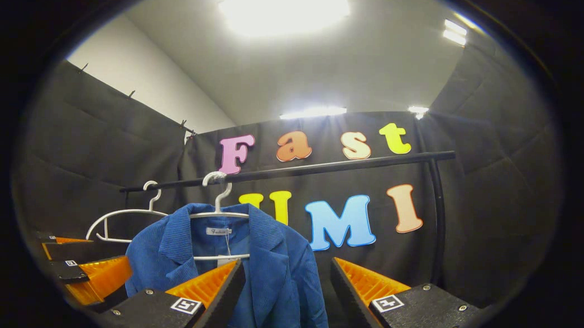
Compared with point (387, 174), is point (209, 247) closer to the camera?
yes

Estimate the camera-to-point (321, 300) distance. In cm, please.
Point (321, 300) sits about 30.3 cm away.

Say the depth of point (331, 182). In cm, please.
Estimated at 96.6 cm.

